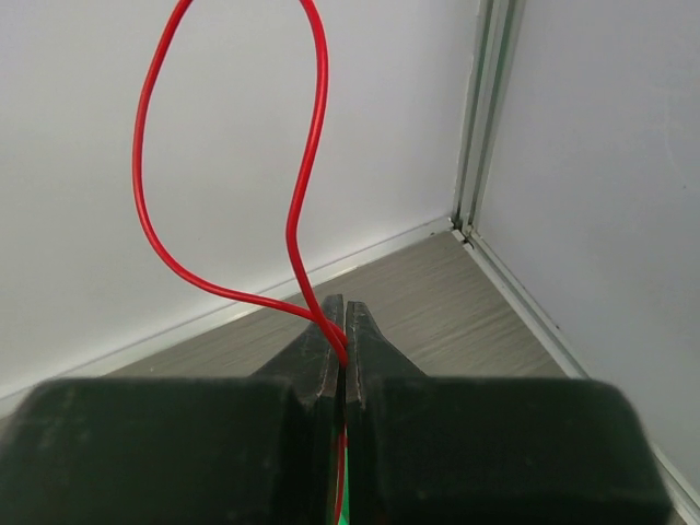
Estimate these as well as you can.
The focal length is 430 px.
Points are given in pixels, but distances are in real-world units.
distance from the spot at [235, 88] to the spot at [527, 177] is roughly 33.4 cm
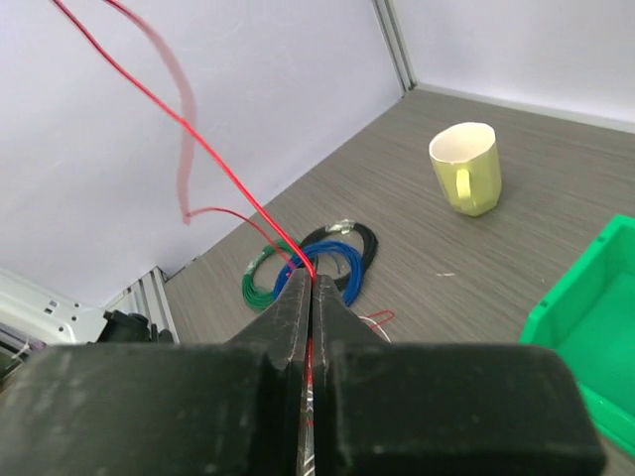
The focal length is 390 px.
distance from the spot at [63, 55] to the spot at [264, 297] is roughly 50.3 cm
